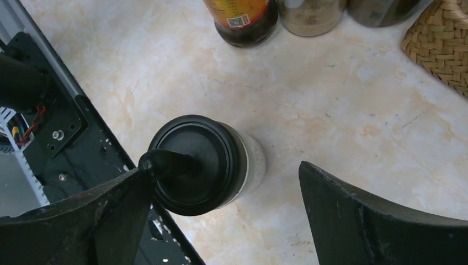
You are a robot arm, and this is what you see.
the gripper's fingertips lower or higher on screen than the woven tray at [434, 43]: Lower
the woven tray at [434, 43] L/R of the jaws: Right
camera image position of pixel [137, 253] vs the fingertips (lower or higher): Lower
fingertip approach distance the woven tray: 0.089 m
